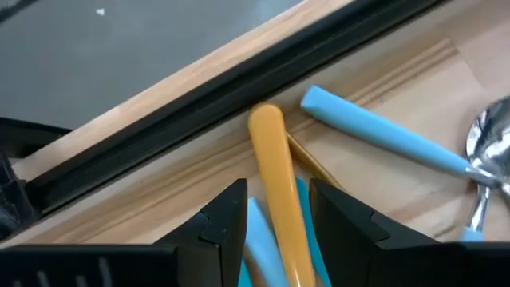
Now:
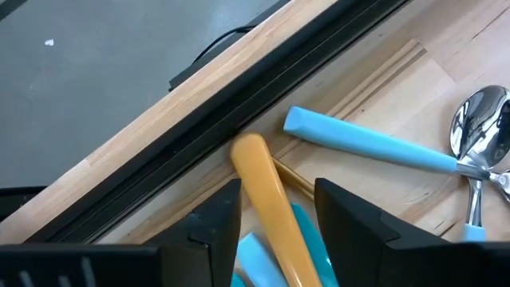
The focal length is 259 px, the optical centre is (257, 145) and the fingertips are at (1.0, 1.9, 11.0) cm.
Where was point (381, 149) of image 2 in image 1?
[393, 141]
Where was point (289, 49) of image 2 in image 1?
[320, 30]
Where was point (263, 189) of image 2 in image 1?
[272, 158]
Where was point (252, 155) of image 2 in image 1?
[267, 124]
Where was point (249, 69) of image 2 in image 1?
[277, 44]
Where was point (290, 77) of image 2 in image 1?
[316, 55]
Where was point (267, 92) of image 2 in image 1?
[292, 67]
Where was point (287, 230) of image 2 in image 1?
[289, 206]
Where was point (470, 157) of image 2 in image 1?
[482, 161]
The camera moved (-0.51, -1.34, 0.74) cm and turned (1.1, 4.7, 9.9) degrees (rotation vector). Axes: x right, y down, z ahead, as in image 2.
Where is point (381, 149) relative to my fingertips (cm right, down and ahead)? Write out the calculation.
Same point in image 1: (393, 141)
Lens distortion: small
With the camera's turn undone = (393, 141) rotated by (-1.1, -4.7, -9.9) degrees = (365, 125)
Disparity in y = 125 - 149 = -24 px
Pixels from centre = 125 - 145 = -20 px
Depth = (focal length * move down - pixels from centre * move ahead) / disparity = (259 * (-1.34) - (-20) * 0.74) / (-24) = (-347.06 - (-14.8)) / (-24) = -332.26 / (-24) = 13.8 cm
Right of the camera = (x - centre x) * depth / focal length = (381 - 257) * 13.8 / 259 = 6.6 cm
Down from the camera = (y - centre y) * depth / focal length = (149 - 145) * 13.8 / 259 = 0.2 cm
From the fingertips = (right, down, depth) - fingertips = (6.6, 0.2, 13.8) - (1.0, 1.9, 11.0) = (5.6, -1.7, 2.8) cm
Is that point where the fingertips would close? no
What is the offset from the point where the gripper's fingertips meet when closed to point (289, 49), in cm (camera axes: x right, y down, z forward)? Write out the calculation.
Same point in image 1: (320, 30)
Lens distortion: small
With the camera's turn undone = (320, 30) rotated by (-1.1, -4.7, -9.9) degrees = (278, 30)
Disparity in y = 30 - 49 = -19 px
Pixels from centre = 30 - 145 = -115 px
Depth = (focal length * move down - pixels from centre * move ahead) / disparity = (259 * (-1.34) - (-115) * 0.74) / (-19) = (-347.06 - (-85.1)) / (-19) = -261.96 / (-19) = 13.8 cm
Right of the camera = (x - centre x) * depth / focal length = (289 - 257) * 13.8 / 259 = 1.7 cm
Down from the camera = (y - centre y) * depth / focal length = (49 - 145) * 13.8 / 259 = -5.1 cm
From the fingertips = (right, down, depth) - fingertips = (1.7, -5.1, 13.8) - (1.0, 1.9, 11.0) = (0.7, -7.0, 2.8) cm
Is that point where the fingertips would close? no
